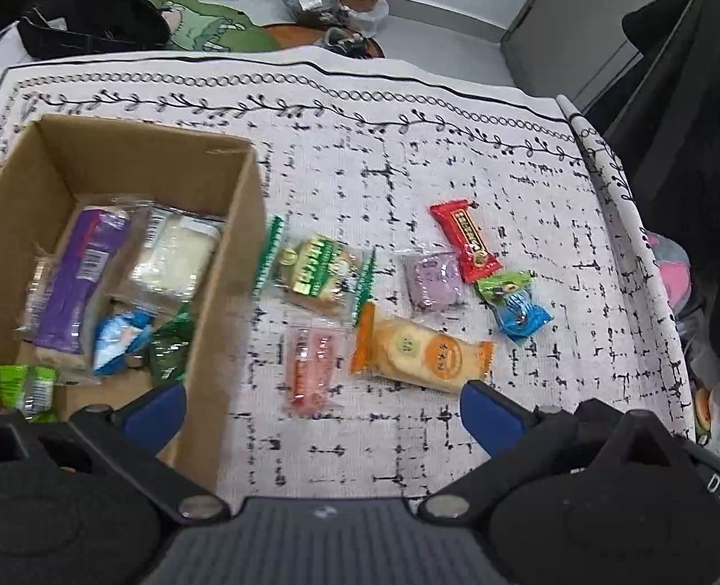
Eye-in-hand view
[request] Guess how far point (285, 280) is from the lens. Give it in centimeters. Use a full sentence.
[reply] The distance between the lens and point (285, 280) is 28.4 cm.
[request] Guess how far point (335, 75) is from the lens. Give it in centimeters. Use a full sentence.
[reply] The distance between the lens and point (335, 75) is 37.7 cm.
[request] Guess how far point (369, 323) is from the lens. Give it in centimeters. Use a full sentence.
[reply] The distance between the lens and point (369, 323) is 28.1 cm.
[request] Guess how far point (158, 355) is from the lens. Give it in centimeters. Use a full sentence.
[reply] The distance between the lens and point (158, 355) is 21.8 cm.
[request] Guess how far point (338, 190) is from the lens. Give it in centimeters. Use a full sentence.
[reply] The distance between the lens and point (338, 190) is 33.4 cm.
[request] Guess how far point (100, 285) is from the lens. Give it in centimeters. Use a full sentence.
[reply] The distance between the lens and point (100, 285) is 22.8 cm.
